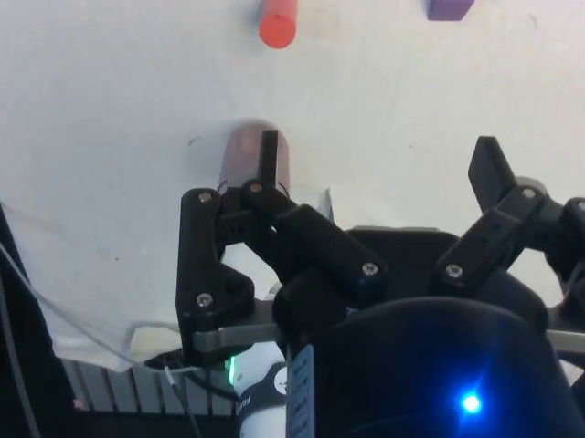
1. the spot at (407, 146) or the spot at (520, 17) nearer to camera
the spot at (520, 17)
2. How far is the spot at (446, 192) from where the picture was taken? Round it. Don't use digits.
sixty-three centimetres
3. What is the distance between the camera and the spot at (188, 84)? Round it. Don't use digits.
fifty-four centimetres
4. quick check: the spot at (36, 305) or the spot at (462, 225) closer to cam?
the spot at (462, 225)
